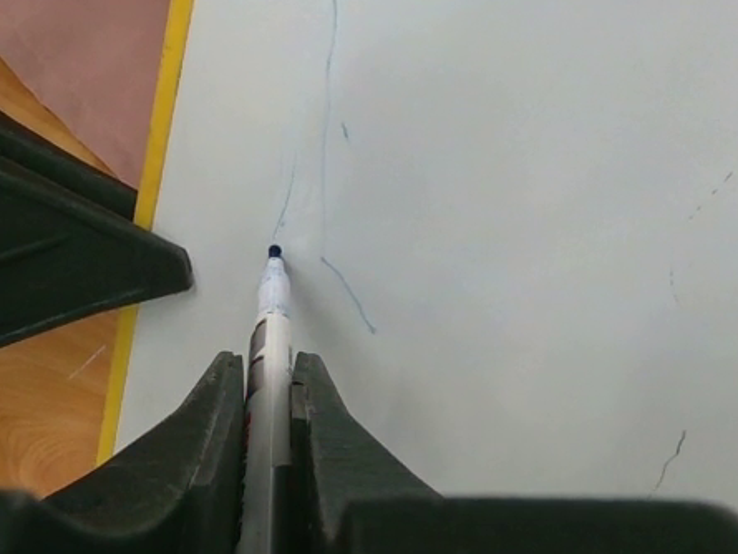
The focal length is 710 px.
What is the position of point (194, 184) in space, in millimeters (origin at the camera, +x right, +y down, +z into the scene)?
(-47, -25, 187)

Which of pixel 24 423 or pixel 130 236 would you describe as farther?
pixel 24 423

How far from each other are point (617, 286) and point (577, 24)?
0.065m

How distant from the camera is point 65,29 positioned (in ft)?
1.308

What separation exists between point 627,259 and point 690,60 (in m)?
0.048

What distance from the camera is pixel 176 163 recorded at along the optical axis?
186mm

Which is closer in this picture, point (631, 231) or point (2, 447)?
point (631, 231)

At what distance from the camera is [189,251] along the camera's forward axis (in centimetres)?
19.5

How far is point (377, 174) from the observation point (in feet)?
0.594

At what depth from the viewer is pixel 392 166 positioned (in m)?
0.179

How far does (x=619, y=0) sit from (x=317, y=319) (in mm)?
105

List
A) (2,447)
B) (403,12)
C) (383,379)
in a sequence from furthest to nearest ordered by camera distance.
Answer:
1. (2,447)
2. (383,379)
3. (403,12)

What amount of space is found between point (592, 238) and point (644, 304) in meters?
0.022

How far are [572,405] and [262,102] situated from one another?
116 mm

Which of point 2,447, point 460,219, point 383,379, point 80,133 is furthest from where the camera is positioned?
point 80,133

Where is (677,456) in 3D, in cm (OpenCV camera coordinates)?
(8.4, 4.9, 20.3)

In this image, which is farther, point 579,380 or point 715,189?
point 579,380

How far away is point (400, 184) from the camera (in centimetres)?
18.1

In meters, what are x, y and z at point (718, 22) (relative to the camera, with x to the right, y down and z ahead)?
(0.073, -0.054, 0.157)

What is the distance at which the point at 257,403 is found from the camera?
4.91 inches

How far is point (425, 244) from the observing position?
18.7 cm

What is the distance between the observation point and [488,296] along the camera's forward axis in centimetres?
19.1
